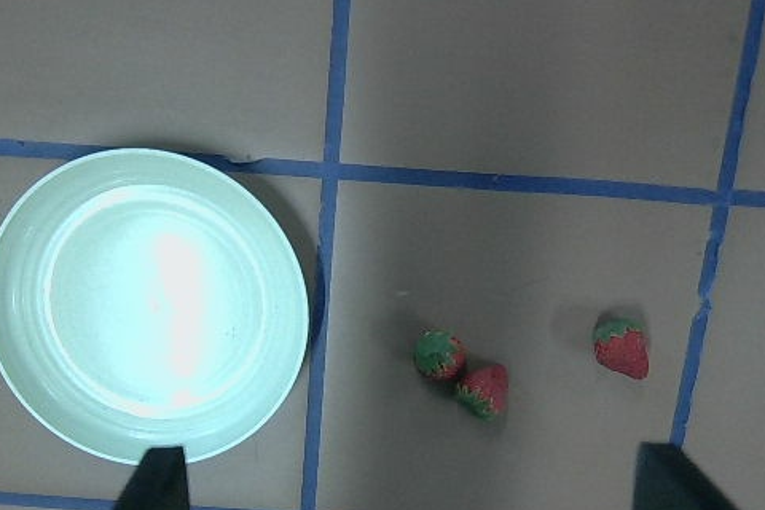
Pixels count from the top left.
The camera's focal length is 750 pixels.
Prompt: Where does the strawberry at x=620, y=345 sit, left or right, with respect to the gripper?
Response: Right

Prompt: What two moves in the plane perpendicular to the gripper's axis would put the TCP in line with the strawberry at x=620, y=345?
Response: 139 mm right, 55 mm down

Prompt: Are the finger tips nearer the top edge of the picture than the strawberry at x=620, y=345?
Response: No

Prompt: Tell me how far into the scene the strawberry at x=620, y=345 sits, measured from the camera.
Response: 442 mm

